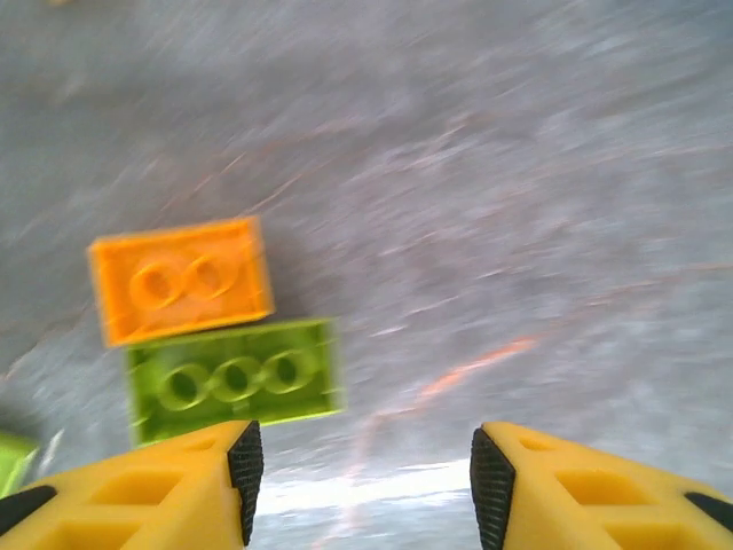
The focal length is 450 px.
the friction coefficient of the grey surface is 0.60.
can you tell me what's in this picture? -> an orange brick and a green brick lie upside down on a grey, stone-patterned surface, with yellow gripper fingers at the bottom and a bit of something bright green at the left edge.
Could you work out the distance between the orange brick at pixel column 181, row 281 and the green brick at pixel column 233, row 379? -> Approximately 1.4 inches.
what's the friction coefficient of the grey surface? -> it's 0.60
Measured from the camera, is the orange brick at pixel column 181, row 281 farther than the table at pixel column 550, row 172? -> No.
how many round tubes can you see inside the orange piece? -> there are two round tubes inside it.
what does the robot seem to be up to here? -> it looks like it's getting ready to pick up toy building bricks.
